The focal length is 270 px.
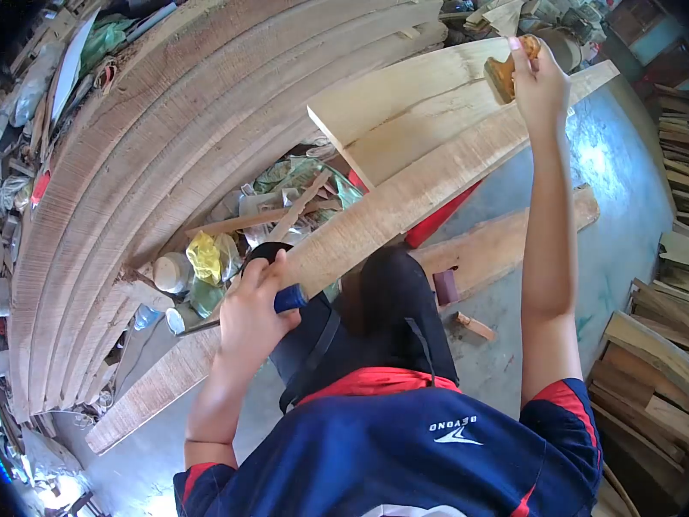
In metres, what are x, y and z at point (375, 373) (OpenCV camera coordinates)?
(0.053, 0.200, 0.426)

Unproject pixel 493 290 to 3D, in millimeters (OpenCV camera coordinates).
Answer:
(532, 113, 832)

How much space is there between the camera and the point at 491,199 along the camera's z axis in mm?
837

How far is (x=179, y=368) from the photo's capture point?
0.341 m

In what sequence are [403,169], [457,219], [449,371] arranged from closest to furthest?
[403,169] < [449,371] < [457,219]

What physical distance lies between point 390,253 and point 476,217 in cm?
39.9

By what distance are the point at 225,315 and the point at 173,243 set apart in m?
0.634

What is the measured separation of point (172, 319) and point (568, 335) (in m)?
0.981

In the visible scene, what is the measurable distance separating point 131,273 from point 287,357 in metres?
0.525

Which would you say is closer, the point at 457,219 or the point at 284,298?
the point at 284,298

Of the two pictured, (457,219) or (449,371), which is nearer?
(449,371)

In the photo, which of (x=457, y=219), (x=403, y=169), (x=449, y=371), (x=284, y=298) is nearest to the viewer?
(x=284, y=298)

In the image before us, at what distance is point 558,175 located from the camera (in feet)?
0.666

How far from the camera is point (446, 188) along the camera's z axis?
1.169 feet

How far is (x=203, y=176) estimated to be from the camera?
24.76 inches

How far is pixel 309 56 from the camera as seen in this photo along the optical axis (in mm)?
538

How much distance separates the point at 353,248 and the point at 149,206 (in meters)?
0.605

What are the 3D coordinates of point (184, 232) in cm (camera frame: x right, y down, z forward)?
(-52.3, -8.7, 75.2)

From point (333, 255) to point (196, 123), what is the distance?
48.6 centimetres

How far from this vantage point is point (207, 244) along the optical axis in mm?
700

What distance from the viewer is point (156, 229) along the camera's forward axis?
2.015 ft

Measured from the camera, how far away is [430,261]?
817 mm

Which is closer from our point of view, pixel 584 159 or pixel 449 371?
pixel 449 371
